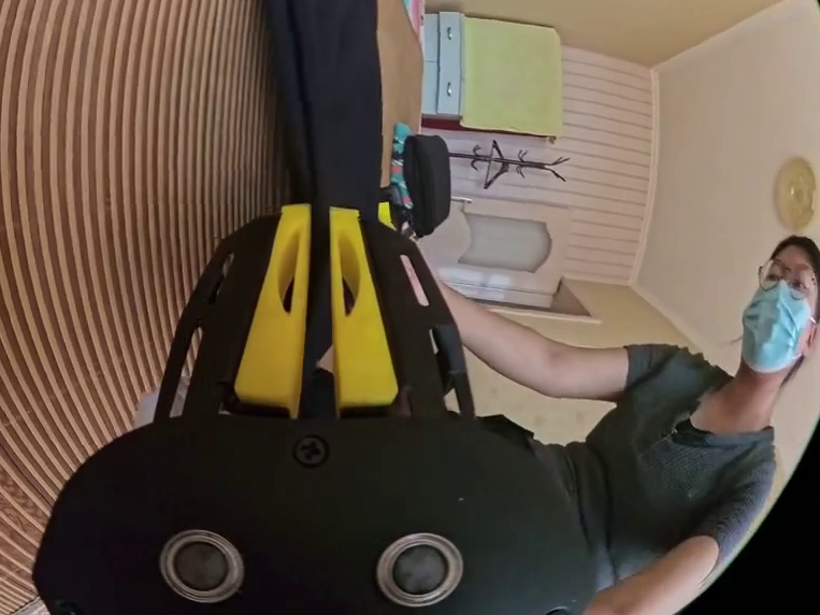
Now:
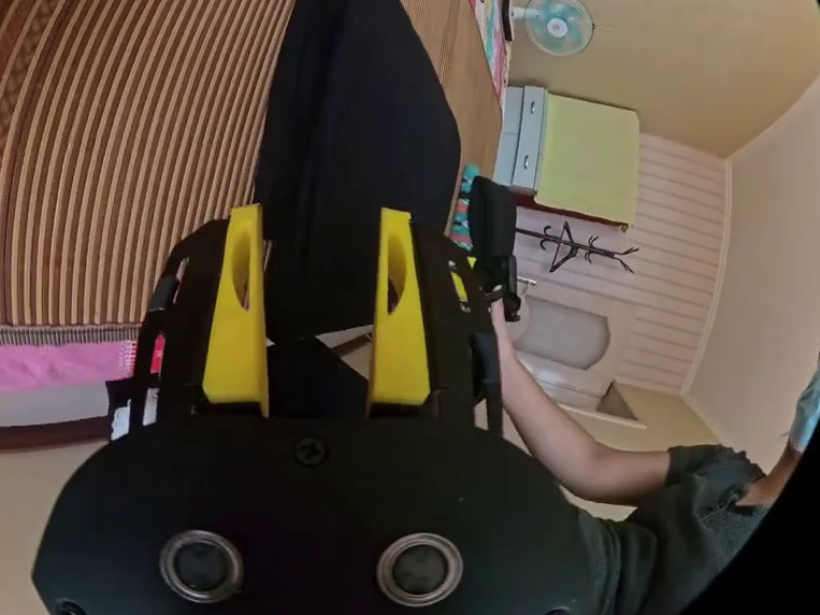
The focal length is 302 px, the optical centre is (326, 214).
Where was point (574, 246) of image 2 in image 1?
[505, 162]
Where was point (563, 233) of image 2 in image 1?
[493, 152]
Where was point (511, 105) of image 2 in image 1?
[428, 35]
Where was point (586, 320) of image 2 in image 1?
[525, 228]
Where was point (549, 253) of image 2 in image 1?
[481, 171]
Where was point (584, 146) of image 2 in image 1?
[505, 67]
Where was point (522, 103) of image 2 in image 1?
[439, 30]
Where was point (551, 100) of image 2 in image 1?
[468, 23]
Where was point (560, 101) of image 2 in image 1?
[477, 23]
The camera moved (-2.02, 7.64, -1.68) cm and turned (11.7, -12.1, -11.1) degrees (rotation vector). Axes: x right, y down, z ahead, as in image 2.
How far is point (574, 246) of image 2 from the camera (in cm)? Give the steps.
In image 1: (505, 162)
Lens distortion: too large to triangulate
Depth by eye ≈ 191.5 cm
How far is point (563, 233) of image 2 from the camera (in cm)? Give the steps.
In image 1: (493, 152)
Lens distortion: too large to triangulate
Depth by eye ≈ 196.5 cm
